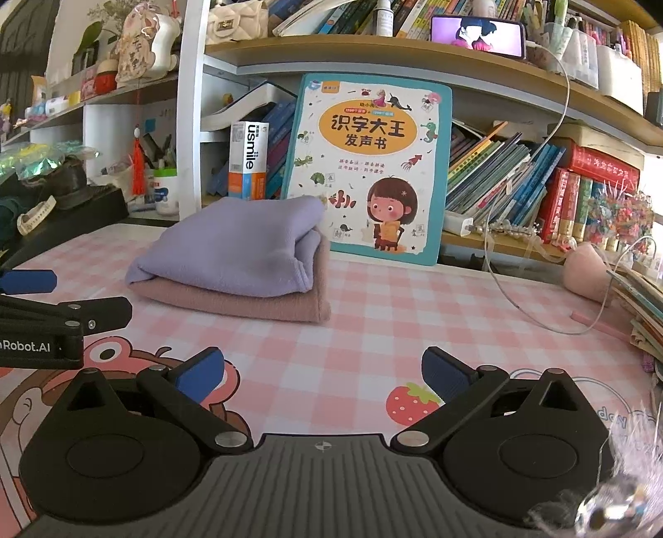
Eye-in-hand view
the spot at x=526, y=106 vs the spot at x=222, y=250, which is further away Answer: The spot at x=526, y=106.
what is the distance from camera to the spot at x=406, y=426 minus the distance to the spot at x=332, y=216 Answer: -10.6 inches.
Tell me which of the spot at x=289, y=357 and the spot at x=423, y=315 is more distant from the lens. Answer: The spot at x=423, y=315.
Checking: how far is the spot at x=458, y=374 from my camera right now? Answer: 3.7 inches.
